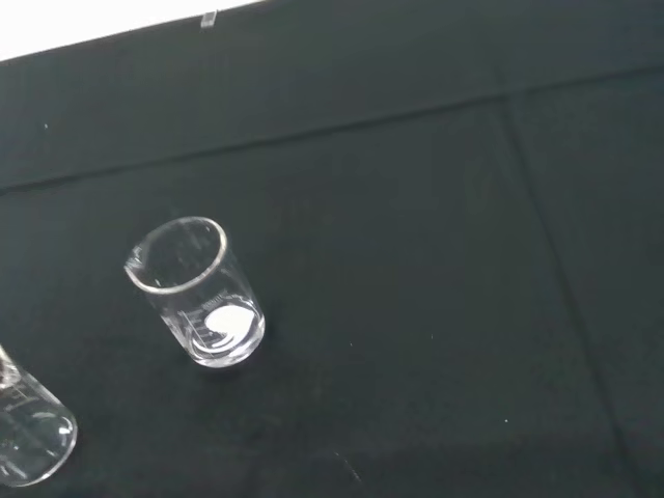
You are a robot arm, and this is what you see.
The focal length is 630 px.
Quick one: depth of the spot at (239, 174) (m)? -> About 0.62 metres
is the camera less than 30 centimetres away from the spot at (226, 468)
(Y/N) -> N
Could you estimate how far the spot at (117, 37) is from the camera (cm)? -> About 90 centimetres
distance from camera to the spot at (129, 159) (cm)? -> About 69 centimetres
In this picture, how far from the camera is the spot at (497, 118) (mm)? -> About 595 millimetres
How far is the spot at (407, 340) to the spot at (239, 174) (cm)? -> About 27 centimetres
